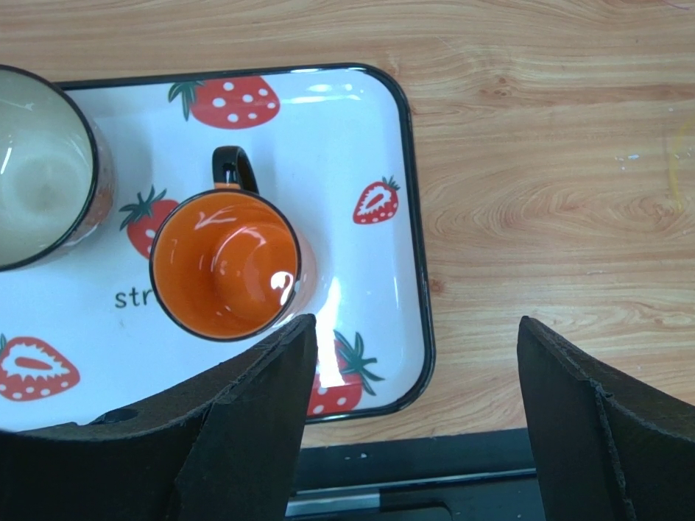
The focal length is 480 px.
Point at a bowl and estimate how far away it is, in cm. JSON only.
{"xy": [8, 165], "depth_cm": 33.5}
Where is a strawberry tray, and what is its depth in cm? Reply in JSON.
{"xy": [307, 143], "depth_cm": 37.1}
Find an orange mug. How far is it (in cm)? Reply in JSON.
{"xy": [224, 265], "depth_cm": 35.4}
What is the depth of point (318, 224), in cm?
36.8
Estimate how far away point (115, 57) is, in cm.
36.8
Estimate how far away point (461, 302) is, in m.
0.377
